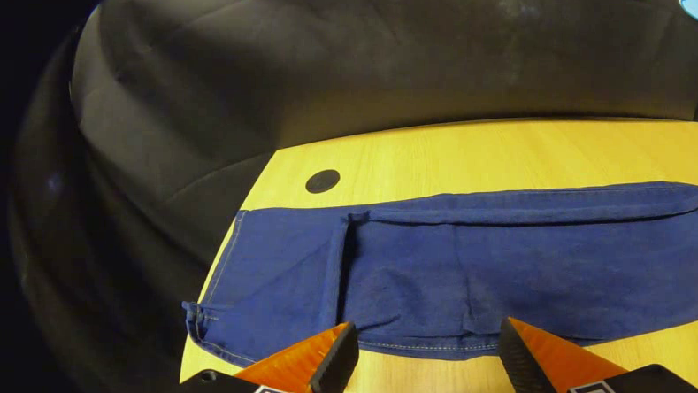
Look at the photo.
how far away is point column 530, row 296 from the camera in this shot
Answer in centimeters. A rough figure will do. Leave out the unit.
17
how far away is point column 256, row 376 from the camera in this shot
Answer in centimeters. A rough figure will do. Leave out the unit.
8
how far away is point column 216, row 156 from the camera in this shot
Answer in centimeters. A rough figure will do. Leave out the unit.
45
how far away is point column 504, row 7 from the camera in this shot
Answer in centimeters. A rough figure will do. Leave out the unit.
24
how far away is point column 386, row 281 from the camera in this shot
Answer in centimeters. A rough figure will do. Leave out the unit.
22
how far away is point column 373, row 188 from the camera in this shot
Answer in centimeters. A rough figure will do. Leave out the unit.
32
